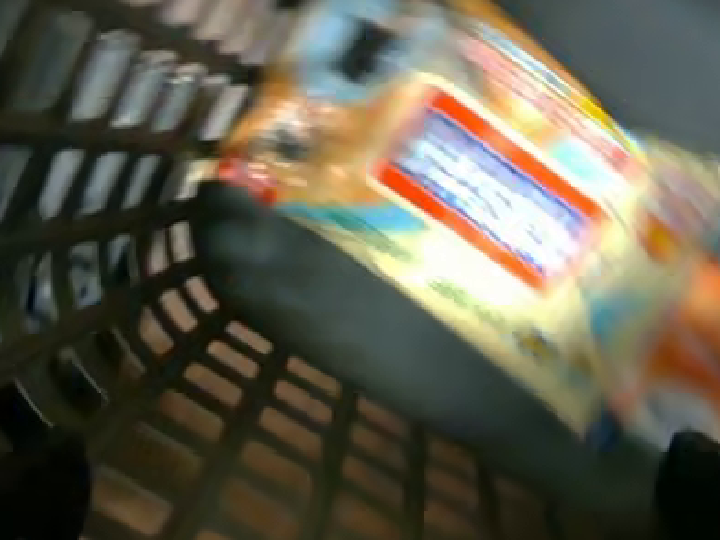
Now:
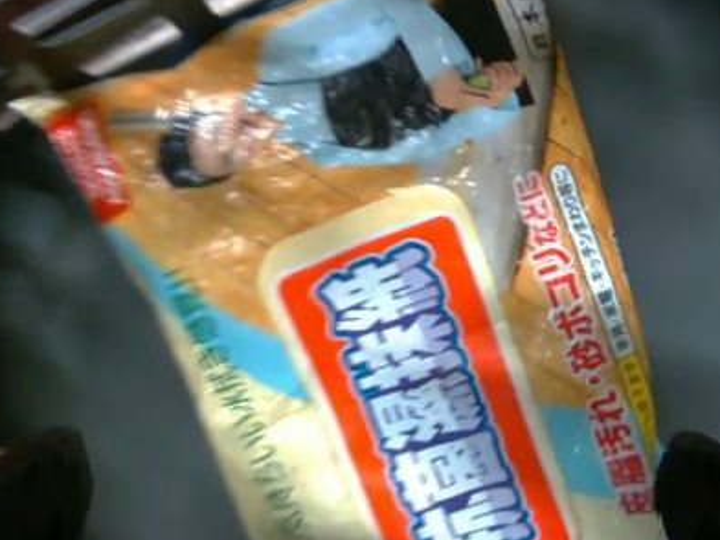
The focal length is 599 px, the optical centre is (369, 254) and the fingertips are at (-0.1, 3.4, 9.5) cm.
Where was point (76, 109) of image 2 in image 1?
[225, 158]
